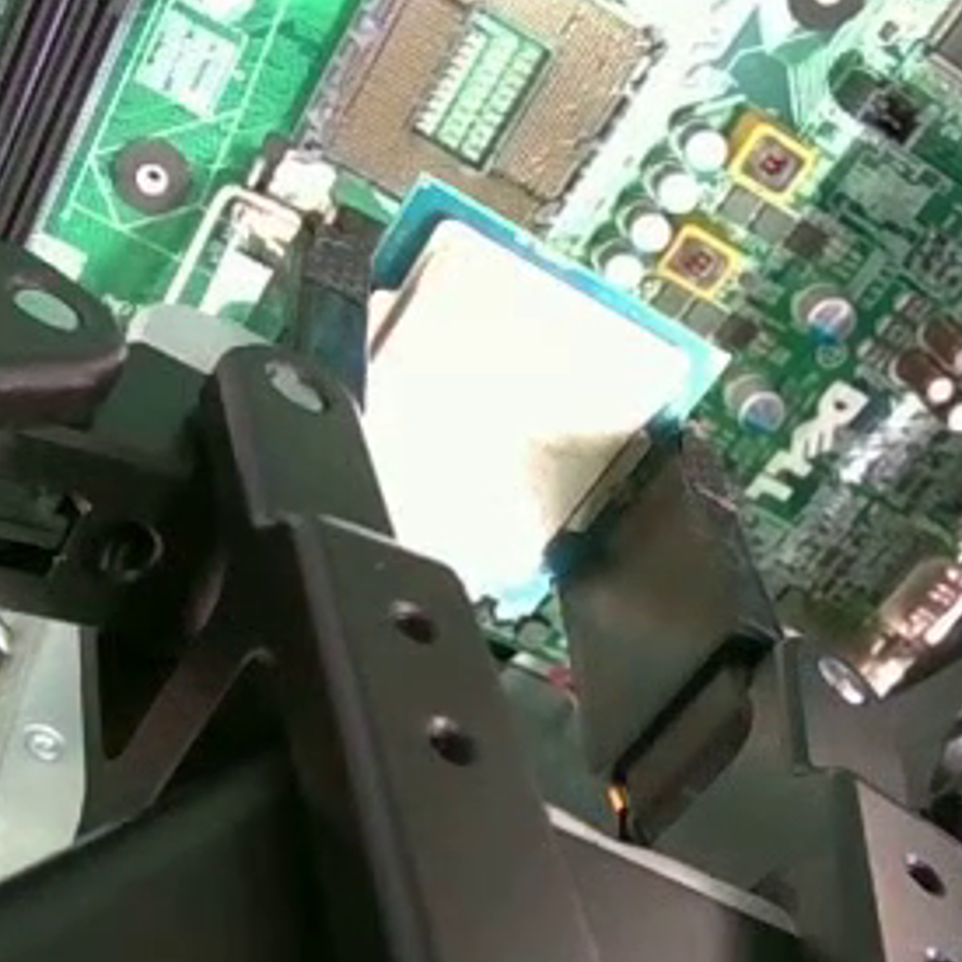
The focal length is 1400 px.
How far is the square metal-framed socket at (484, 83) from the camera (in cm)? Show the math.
Actual size ≈ 4.0 cm
Opposite edges: (364, 11), (592, 148)
Size in pixels = √((592 − 364)² + (148 − 11)²) = 266 px
Depth = focal length × actual size / size in pixels = 1400 × 4.0 / 266 = 21.1 cm
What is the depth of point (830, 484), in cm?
25.4
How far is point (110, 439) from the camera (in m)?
0.107
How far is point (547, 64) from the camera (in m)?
0.207
